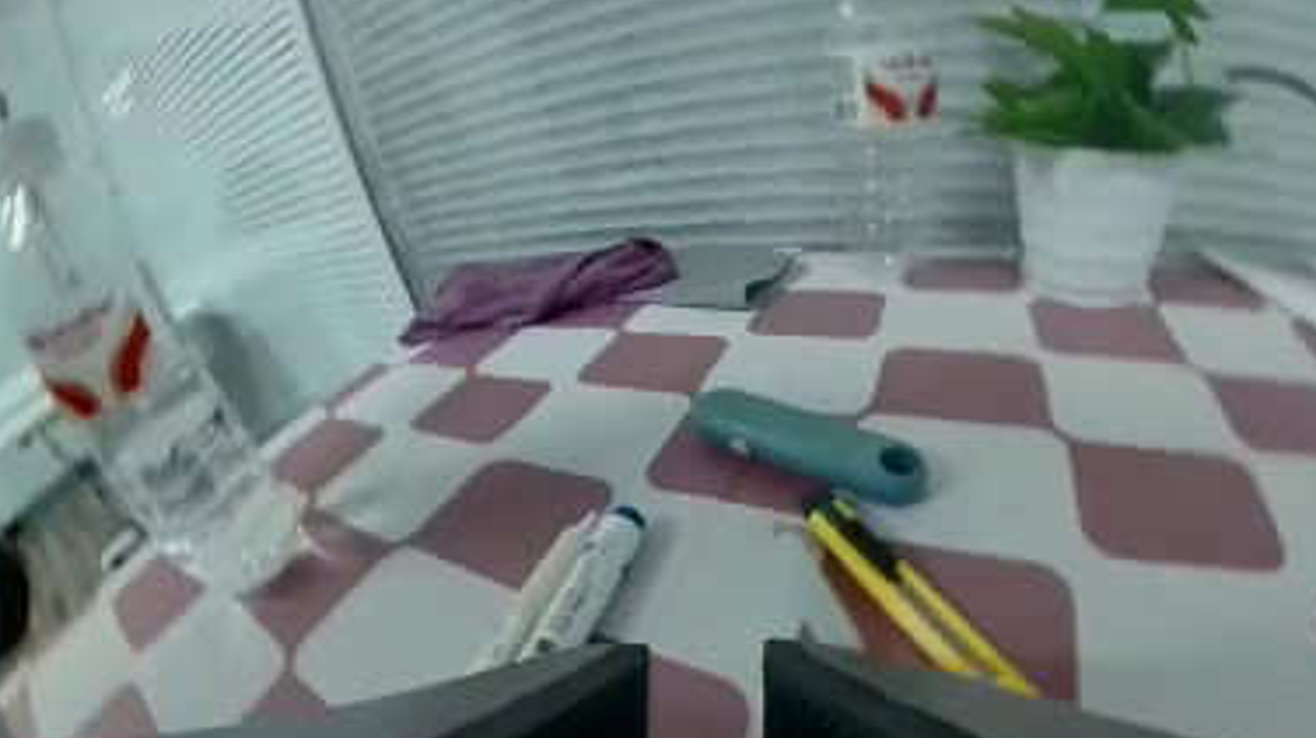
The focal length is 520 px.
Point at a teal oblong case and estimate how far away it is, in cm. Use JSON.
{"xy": [831, 449], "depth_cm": 20.5}
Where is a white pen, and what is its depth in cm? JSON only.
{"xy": [572, 536], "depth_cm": 19.2}
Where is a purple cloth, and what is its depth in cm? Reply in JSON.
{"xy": [488, 295], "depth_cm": 43.2}
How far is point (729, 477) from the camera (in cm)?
22.4
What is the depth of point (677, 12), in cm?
39.9
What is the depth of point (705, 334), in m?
0.343
